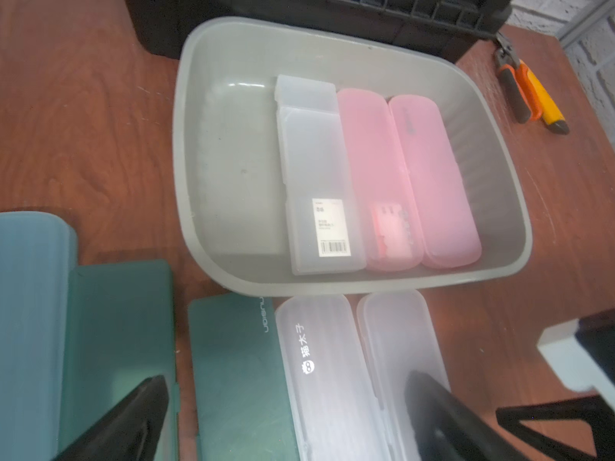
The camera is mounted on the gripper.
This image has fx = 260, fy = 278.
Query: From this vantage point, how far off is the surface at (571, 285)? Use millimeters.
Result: about 375 millimeters
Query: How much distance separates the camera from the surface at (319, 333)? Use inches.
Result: about 9.0 inches
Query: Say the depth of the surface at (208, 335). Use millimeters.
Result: about 193 millimeters
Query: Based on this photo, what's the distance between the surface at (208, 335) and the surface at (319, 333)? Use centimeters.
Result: about 9.4 centimeters
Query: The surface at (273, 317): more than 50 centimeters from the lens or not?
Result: no
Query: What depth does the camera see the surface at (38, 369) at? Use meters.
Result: about 0.161 meters
